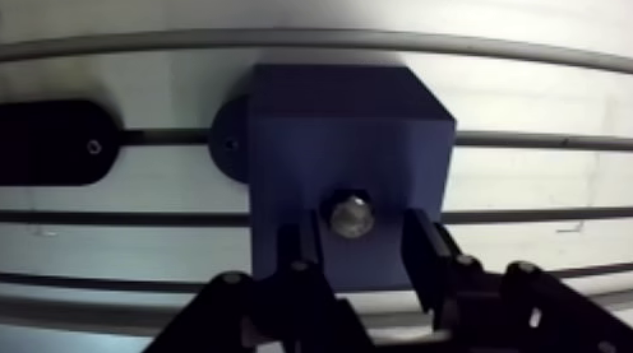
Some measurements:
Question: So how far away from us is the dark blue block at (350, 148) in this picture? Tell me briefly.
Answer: About 171mm.

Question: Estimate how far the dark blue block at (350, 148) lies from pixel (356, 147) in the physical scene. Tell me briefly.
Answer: approx 2mm

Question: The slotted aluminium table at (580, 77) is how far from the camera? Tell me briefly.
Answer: Roughly 240mm from the viewpoint.

